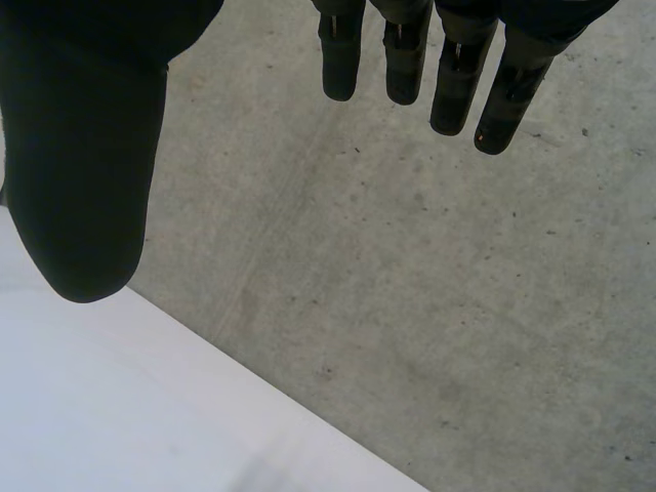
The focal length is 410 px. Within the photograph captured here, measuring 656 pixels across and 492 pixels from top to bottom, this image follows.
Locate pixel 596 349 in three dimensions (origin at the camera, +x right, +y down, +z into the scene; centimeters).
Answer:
(39.7, 15.5, 58.4)

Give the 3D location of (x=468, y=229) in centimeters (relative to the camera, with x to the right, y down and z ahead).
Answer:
(22.4, -2.1, 62.6)

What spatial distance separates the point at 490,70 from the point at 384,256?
0.328 m

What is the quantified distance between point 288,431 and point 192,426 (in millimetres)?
153

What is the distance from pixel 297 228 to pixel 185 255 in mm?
226

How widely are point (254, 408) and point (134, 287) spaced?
0.345 m

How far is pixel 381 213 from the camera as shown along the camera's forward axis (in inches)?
25.96

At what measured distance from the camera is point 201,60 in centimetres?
73.9

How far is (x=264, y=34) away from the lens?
707 mm

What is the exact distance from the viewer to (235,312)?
2.385ft

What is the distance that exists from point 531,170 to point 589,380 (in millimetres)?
321

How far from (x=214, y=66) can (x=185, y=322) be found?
475 millimetres

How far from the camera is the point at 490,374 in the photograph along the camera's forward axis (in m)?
0.621

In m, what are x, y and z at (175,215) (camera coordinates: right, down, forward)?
(-0.278, -0.050, 0.756)

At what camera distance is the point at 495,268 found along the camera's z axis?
61.7cm

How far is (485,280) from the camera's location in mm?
621

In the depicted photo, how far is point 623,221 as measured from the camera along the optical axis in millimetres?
573

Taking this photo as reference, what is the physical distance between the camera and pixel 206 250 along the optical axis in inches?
29.15
